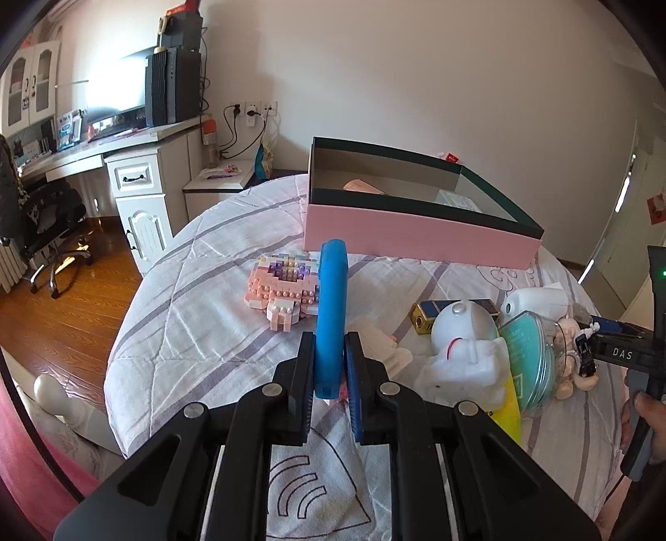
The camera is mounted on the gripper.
Prompt: Figure out the depth difference between the spot at pixel x=382, y=214 and the closer spot at pixel x=321, y=341
A rough figure will do. Reply in plain English.
Response: Depth-wise, the spot at pixel x=382, y=214 exceeds the spot at pixel x=321, y=341 by 103 mm.

Prompt: Figure out the depth difference between the spot at pixel x=115, y=212 and the closer spot at pixel x=340, y=491
A rough figure will do. Reply in plain English.
Response: Depth-wise, the spot at pixel x=115, y=212 exceeds the spot at pixel x=340, y=491 by 1341 mm.

Prompt: Figure out the depth difference between the spot at pixel x=444, y=109 and the closer spot at pixel x=454, y=264
A rough figure will do. Reply in plain English.
Response: Depth-wise, the spot at pixel x=444, y=109 exceeds the spot at pixel x=454, y=264 by 888 mm.

Prompt: What's the distance between the spot at pixel x=115, y=212 and the spot at pixel x=382, y=214? A rough figure will do. Reply in plain English.
Response: The segment joining the spot at pixel x=115, y=212 and the spot at pixel x=382, y=214 has a length of 2104 mm.

Prompt: How far away does the spot at pixel x=312, y=298 sit from the point where this was shot? A rough figure will do. Reply in plain English.
Response: The spot at pixel x=312, y=298 sits 153 mm from the camera.

Prompt: Distance between the spot at pixel x=454, y=264 and the spot at pixel x=340, y=491 please
A rough figure will do. Reply in plain English.
Response: The real-world distance between the spot at pixel x=454, y=264 and the spot at pixel x=340, y=491 is approximately 229 mm.

